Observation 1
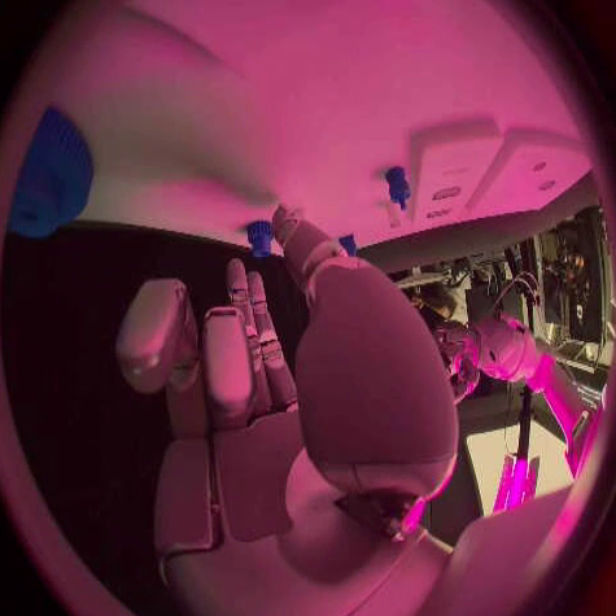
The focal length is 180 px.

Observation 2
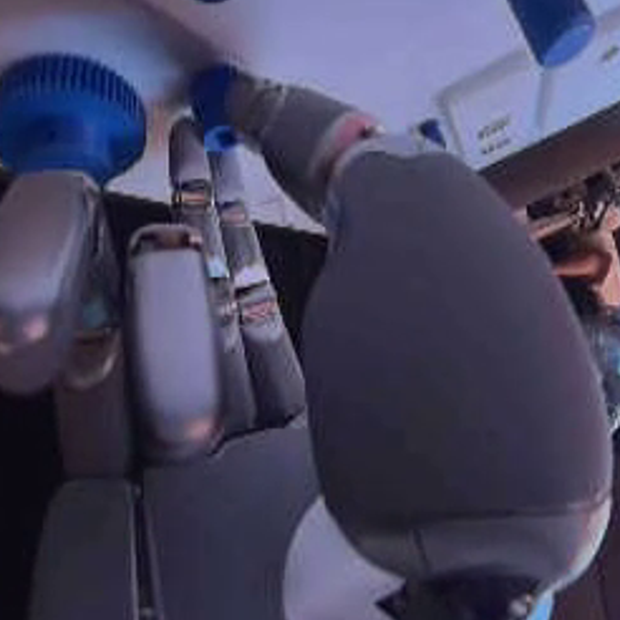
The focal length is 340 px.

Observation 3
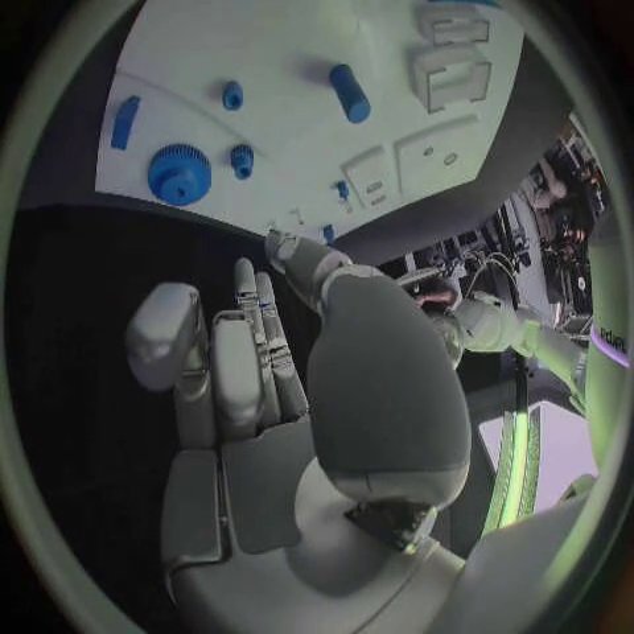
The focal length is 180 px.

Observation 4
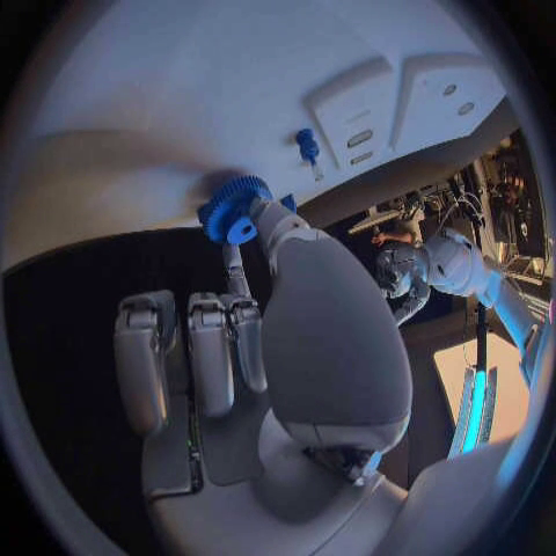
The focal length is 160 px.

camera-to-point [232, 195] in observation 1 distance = 9.4 centimeters.
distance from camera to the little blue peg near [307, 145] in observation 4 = 9.6 centimeters.
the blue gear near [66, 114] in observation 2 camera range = 8.6 centimeters.
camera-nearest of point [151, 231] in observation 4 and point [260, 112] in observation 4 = Point [260, 112] in observation 4.
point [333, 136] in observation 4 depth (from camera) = 9.3 centimeters.
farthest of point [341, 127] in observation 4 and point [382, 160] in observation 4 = Point [382, 160] in observation 4.
